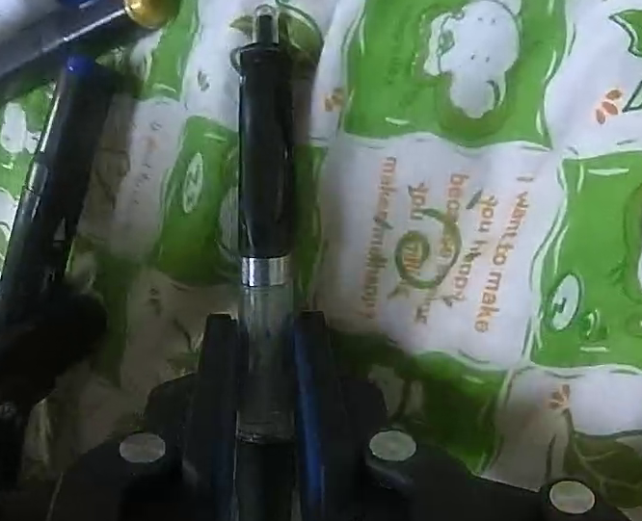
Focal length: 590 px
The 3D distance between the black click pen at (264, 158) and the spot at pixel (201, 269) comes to 3.3 cm.
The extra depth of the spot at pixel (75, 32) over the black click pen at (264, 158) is 2.6 cm.
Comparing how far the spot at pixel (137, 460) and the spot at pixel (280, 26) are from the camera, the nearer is the spot at pixel (137, 460).
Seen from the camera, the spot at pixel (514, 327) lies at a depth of 10.1 cm.
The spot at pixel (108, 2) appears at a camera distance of 13.4 cm.
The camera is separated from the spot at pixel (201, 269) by 13.1 cm.
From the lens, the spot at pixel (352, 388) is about 10.0 cm away.
